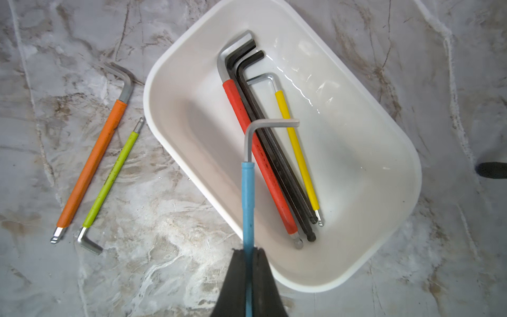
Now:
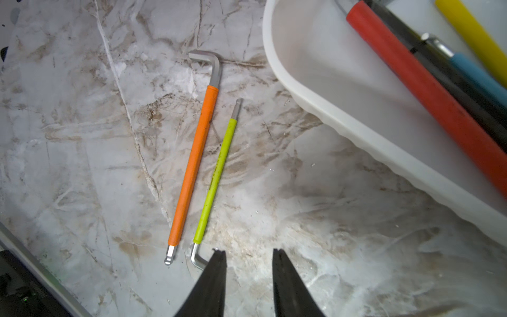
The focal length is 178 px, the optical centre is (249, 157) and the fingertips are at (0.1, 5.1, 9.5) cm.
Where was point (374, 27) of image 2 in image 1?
[235, 100]
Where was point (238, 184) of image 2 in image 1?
[131, 184]
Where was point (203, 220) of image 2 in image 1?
[95, 208]
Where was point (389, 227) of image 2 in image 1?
[227, 227]
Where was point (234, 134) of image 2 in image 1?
[135, 144]
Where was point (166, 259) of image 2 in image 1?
[52, 239]
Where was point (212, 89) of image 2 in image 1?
[120, 103]
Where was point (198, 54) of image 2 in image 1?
[113, 69]
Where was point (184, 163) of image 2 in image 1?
[85, 158]
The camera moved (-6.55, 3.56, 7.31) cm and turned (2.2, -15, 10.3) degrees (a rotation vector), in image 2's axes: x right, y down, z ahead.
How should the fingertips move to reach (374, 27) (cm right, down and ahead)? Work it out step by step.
In image 1: (235, 100)
Lens distortion: small
With the camera's turn undone = (235, 100) rotated by (-2.2, 15, -10.3) degrees = (272, 106)
Parallax in x = 272 - 374 = -102 px
Pixels from centre = 272 - 249 = 23 px
Depth = (focal length * move right - pixels from centre * move ahead) / parallax = (178 * (-6.55) - 23 * 7.31) / (-102) = (-1165.9 - 168.13) / (-102) = -1334.03 / (-102) = 13.1 cm
Right of the camera ≈ 9.2 cm
Down from the camera ≈ -8.9 cm
From the fingertips = (right, down, depth) - fingertips = (9.2, -8.9, 13.1) - (0.1, 5.1, 9.5) = (9.1, -14.0, 3.6) cm
Between the fingers? no
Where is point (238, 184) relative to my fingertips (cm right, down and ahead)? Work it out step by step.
In image 1: (131, 184)
Lens distortion: small
With the camera's turn undone = (131, 184) rotated by (-2.2, 15, -10.3) degrees = (195, 202)
Parallax in x = 195 - 238 = -43 px
Pixels from centre = 195 - 249 = -54 px
Depth = (focal length * move right - pixels from centre * move ahead) / parallax = (178 * (-6.55) - (-54) * 7.31) / (-43) = (-1165.9 - (-394.74)) / (-43) = -771.16 / (-43) = 17.9 cm
Right of the camera ≈ -1.2 cm
Down from the camera ≈ 2.5 cm
From the fingertips = (right, down, depth) - fingertips = (-1.2, 2.5, 17.9) - (0.1, 5.1, 9.5) = (-1.3, -2.6, 8.4) cm
Between the fingers? no
